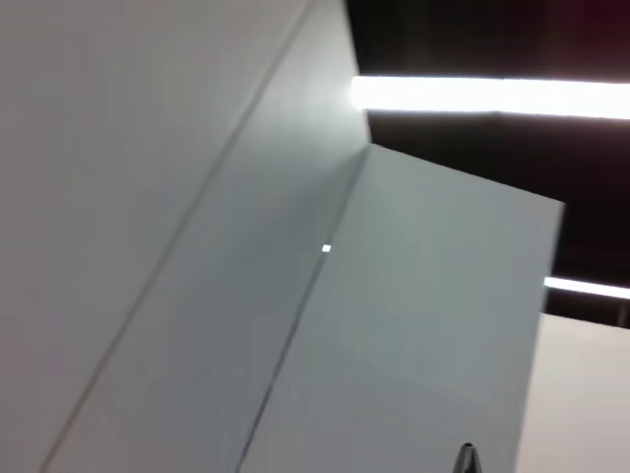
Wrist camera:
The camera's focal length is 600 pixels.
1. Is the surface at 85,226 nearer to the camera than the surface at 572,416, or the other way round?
The surface at 85,226, I think.
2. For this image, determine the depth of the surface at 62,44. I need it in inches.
It's roughly 19.9 inches from the lens.
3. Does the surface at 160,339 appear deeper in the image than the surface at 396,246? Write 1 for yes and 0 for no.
0
